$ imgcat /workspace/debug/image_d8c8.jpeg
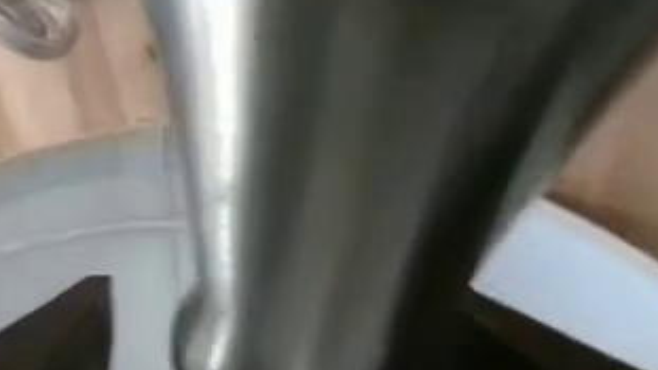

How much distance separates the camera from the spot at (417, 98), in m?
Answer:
0.053
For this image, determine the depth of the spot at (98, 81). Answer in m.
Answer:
0.234
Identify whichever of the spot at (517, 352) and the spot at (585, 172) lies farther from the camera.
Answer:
spot at (585, 172)
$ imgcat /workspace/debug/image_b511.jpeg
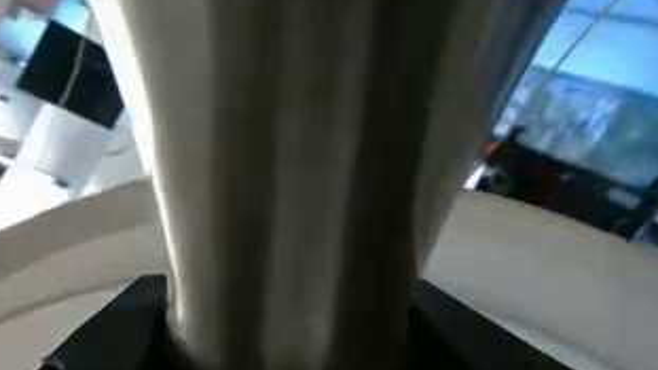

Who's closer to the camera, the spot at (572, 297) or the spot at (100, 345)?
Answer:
spot at (100, 345)
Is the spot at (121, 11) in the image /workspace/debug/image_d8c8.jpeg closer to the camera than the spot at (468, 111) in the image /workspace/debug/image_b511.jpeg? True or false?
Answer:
False.
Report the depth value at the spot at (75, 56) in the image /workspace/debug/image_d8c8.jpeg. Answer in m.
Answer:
0.229
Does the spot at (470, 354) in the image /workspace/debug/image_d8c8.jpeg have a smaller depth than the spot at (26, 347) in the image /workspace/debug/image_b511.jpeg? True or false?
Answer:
True.
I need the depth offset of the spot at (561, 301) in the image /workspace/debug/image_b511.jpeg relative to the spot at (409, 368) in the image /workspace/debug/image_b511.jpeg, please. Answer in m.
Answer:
0.053
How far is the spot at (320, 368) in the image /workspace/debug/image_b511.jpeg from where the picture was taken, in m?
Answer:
0.077
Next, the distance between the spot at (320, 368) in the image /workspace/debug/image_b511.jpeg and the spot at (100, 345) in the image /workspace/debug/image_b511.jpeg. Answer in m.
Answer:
0.025
